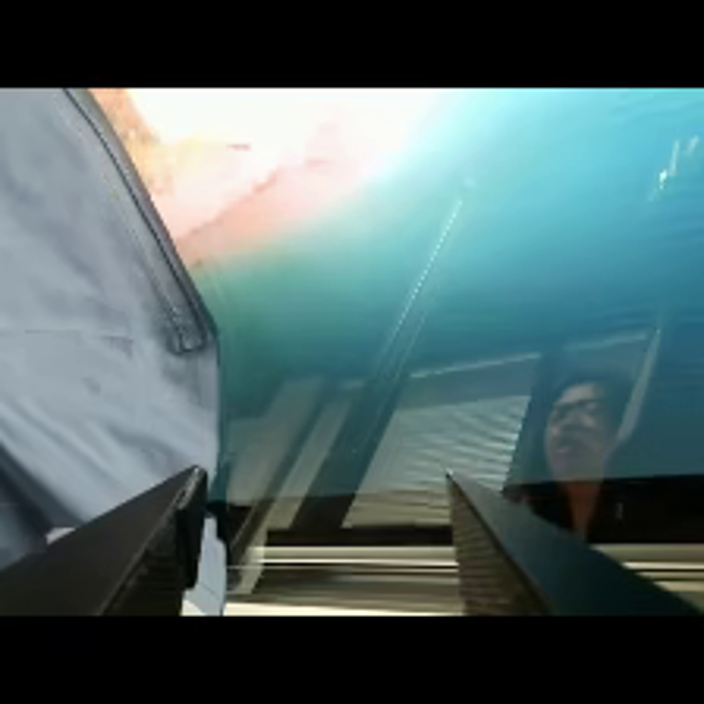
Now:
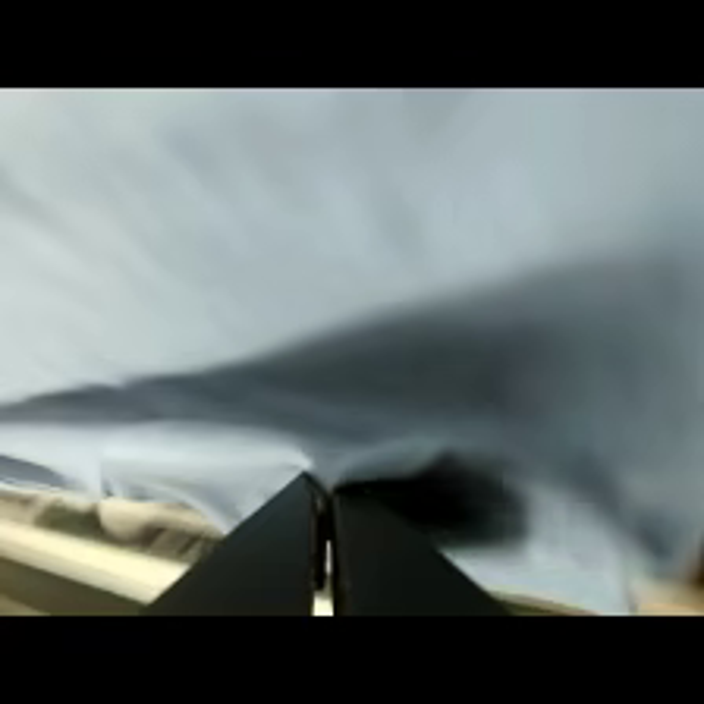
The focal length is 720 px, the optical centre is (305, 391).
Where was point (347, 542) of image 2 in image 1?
on the gripper
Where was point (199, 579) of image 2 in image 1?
on the gripper
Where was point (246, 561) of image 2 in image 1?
on the gripper
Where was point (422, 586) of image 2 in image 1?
on the gripper
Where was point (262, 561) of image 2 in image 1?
on the gripper
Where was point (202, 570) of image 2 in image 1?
on the gripper
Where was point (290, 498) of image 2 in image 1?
on the gripper
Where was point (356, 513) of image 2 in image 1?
on the gripper
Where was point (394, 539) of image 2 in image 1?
on the gripper
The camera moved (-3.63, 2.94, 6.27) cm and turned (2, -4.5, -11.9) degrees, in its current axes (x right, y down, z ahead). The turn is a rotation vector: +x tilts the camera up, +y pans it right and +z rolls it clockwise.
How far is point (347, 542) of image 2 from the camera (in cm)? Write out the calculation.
Match in image 1: it moves with the camera, so can't triangulate
Depth by eye ≈ 12.7 cm
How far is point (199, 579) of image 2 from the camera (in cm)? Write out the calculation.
Match in image 1: it moves with the camera, so can't triangulate
Depth by eye ≈ 10.8 cm
